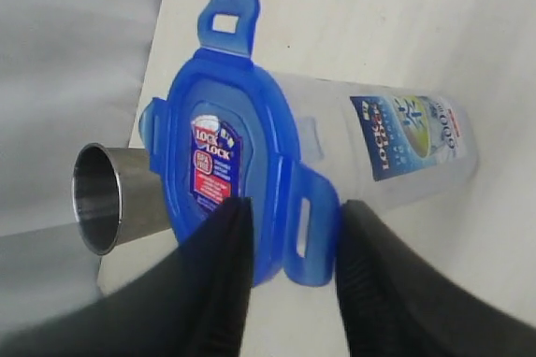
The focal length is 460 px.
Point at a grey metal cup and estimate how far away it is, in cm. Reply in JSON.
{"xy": [110, 198], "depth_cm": 41.7}
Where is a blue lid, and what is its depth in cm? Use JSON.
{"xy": [221, 138], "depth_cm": 15.9}
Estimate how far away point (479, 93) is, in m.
0.29
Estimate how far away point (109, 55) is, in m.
0.52
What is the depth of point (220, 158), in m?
0.16
